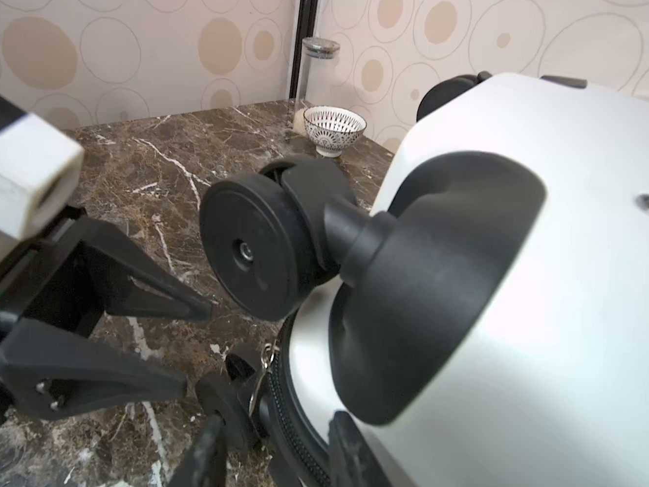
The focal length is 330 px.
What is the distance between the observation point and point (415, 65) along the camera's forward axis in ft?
2.12

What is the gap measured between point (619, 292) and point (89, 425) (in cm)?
30.4

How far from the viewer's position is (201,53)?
2.190 ft

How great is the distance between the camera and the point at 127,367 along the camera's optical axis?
141mm

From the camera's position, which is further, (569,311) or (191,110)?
(191,110)

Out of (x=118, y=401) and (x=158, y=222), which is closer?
(x=118, y=401)

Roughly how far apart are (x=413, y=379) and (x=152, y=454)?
0.23m

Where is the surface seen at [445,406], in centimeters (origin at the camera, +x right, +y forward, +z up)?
(2.9, 8.6, -3.7)

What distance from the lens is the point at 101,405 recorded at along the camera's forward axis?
15.6 centimetres

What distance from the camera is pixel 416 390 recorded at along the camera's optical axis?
8.9 centimetres

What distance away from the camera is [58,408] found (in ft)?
0.48

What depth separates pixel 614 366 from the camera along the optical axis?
0.256ft

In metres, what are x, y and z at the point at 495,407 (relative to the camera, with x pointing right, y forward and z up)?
(0.037, 0.080, -0.034)

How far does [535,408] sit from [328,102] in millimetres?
832

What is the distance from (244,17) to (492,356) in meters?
0.81

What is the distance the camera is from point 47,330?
128 millimetres

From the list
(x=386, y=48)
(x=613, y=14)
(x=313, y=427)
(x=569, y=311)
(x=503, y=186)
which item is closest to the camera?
(x=569, y=311)

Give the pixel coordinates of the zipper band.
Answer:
[296, 439]
